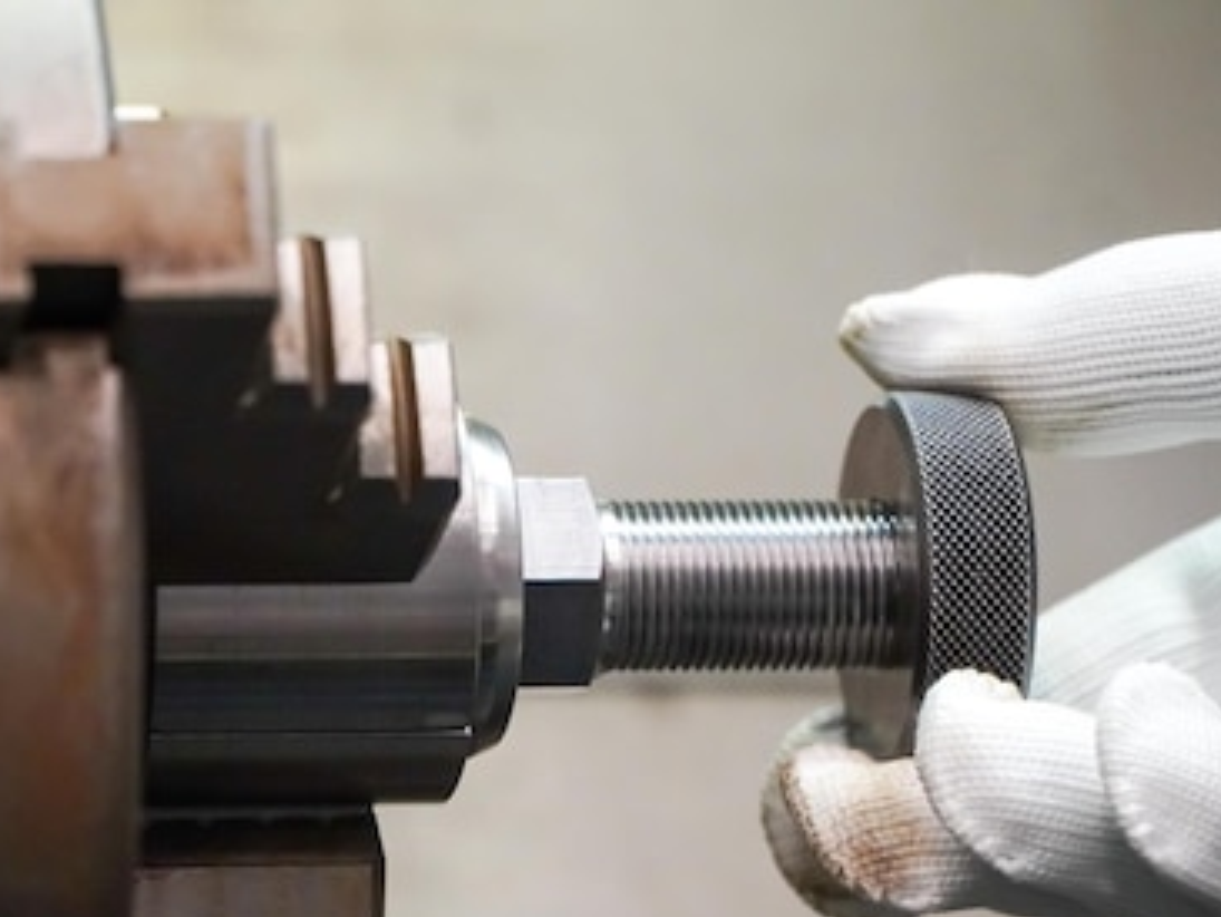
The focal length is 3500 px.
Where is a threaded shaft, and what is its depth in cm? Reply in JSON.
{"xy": [757, 584], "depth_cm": 51.6}
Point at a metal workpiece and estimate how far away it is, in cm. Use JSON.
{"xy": [603, 614], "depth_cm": 50.7}
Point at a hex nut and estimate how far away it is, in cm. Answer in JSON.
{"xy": [560, 584], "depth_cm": 49.5}
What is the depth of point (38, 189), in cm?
38.6
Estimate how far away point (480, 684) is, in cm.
47.6
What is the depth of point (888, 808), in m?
0.52
